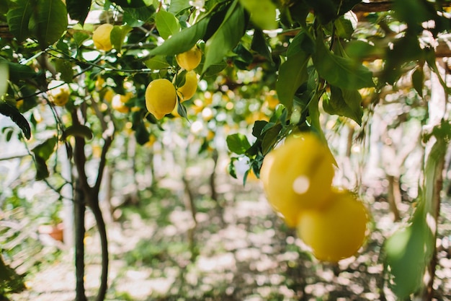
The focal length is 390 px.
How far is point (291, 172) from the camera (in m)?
0.335
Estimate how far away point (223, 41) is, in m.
0.343
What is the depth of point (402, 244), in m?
0.290
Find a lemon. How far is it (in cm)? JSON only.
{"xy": [297, 176], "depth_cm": 33.0}
